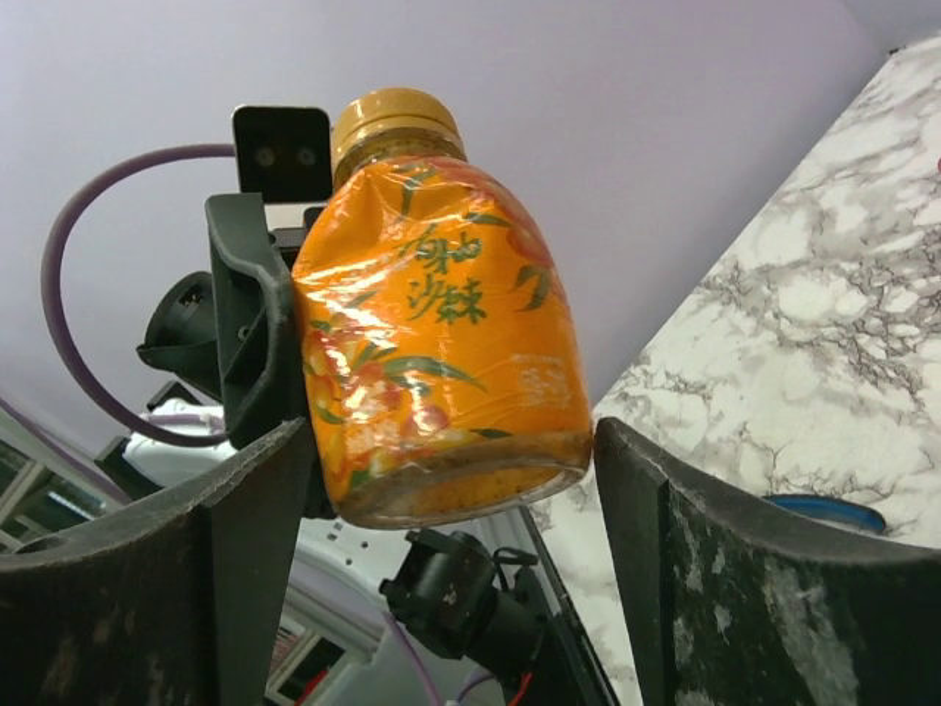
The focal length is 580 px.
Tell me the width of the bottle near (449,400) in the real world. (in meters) Probably around 0.063 meters.
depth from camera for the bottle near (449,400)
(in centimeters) Somewhere near 12.2 centimeters.
